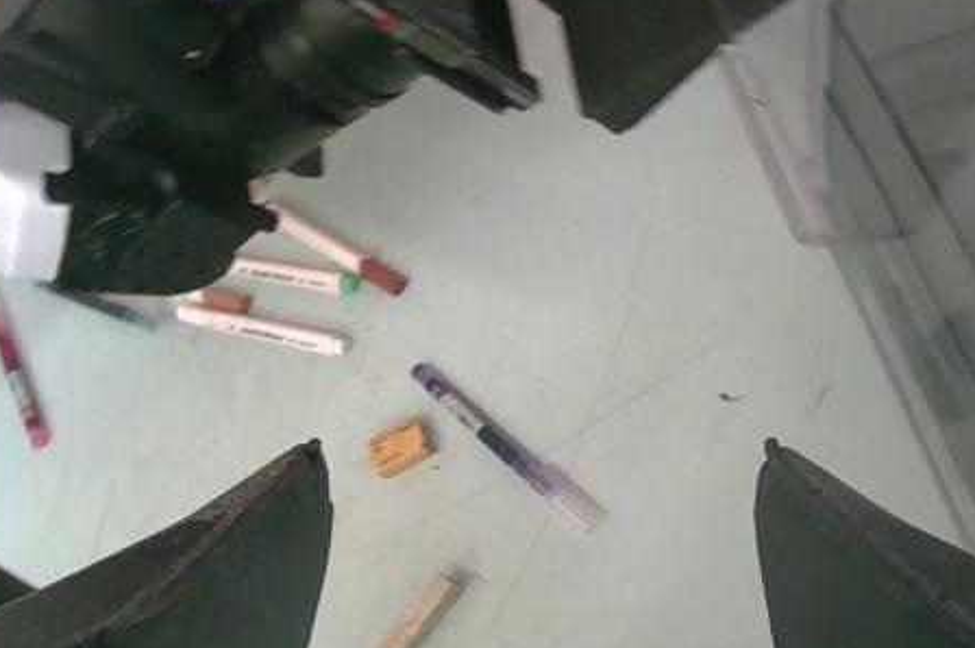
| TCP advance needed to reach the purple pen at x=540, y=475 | 18 cm. |
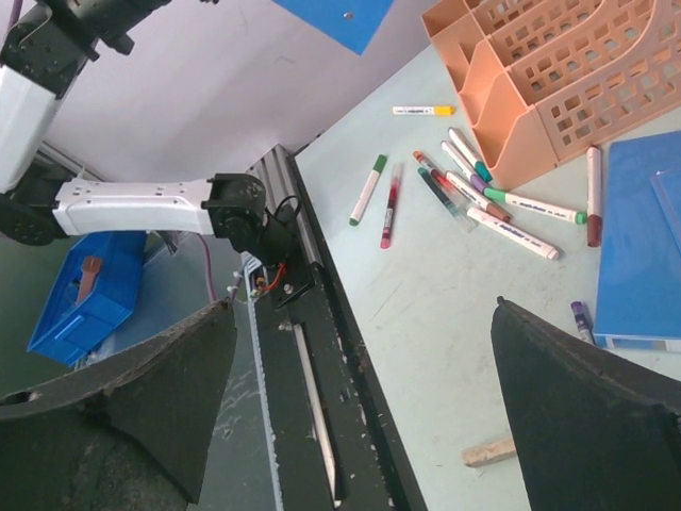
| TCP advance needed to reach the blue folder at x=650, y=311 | 11 cm. |
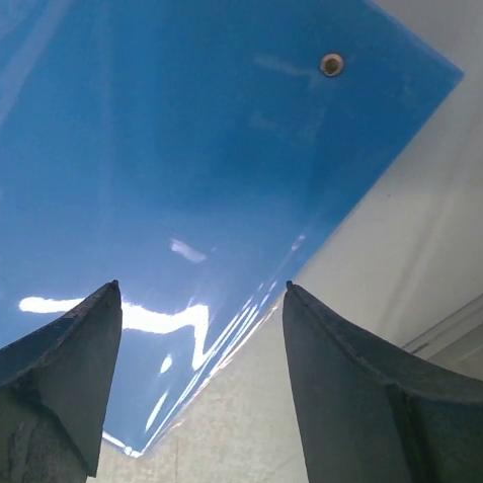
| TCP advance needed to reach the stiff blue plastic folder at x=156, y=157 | 6 cm. |
